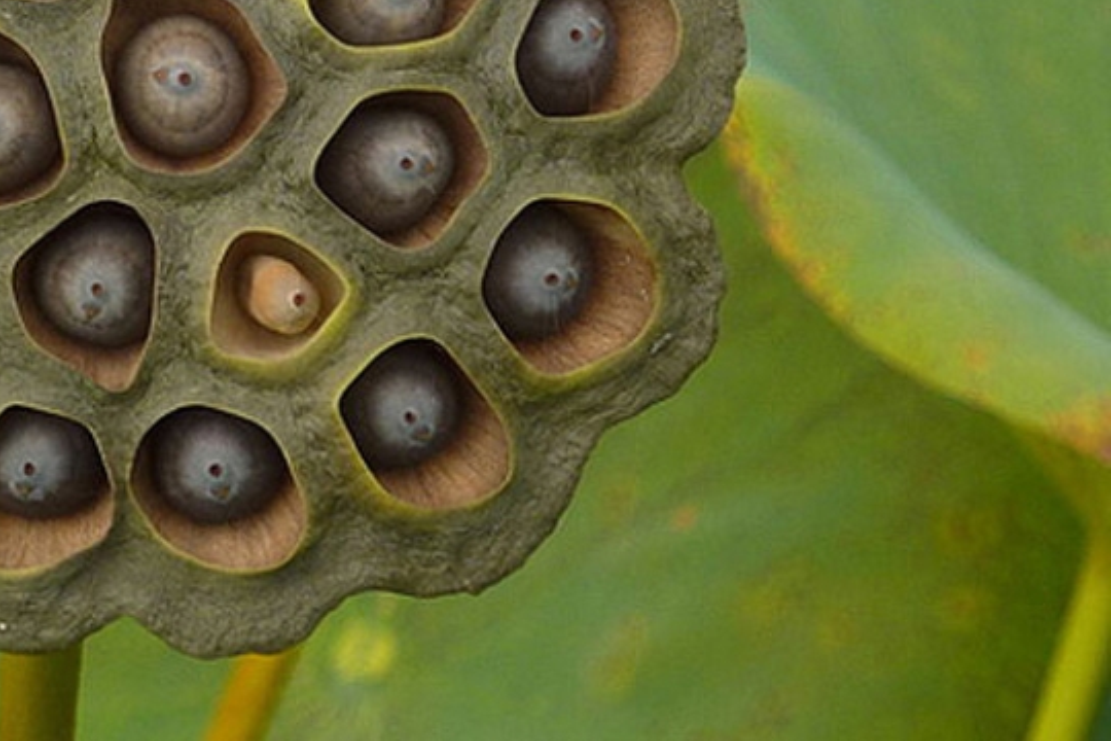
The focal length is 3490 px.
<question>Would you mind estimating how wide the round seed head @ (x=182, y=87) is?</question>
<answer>0.5 in</answer>
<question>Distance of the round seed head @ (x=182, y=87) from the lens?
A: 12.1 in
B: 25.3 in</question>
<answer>A</answer>
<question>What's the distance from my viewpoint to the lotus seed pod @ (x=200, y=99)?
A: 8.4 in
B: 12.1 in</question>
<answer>B</answer>
